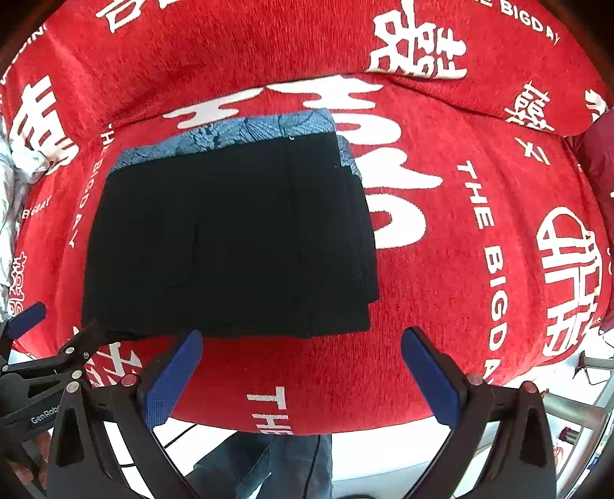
What distance separates the spot at pixel (300, 377) from the spot at pixel (269, 362) in centimetres?

~3.3 centimeters.

Depth comparison between the spot at pixel (381, 69) and the spot at pixel (223, 414): which is farther?

The spot at pixel (381, 69).

distance camera the spot at pixel (341, 103)
Give it in centimetres.

~28.7 centimeters.

How far is the spot at pixel (269, 362) from me, looking through this camera in centimetres?

~21.4 centimeters.

Find the depth of the spot at pixel (136, 362). Give it in centimetres.

~21.9 centimeters.

Quick one: depth of the spot at pixel (216, 197) in centimetres?

~17.6 centimeters.

